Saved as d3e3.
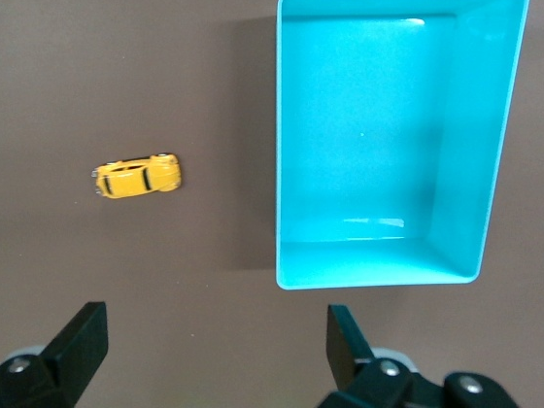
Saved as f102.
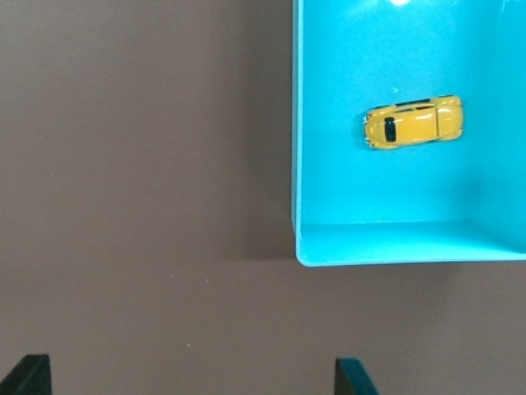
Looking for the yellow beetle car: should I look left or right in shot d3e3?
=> left
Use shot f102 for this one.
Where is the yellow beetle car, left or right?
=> right
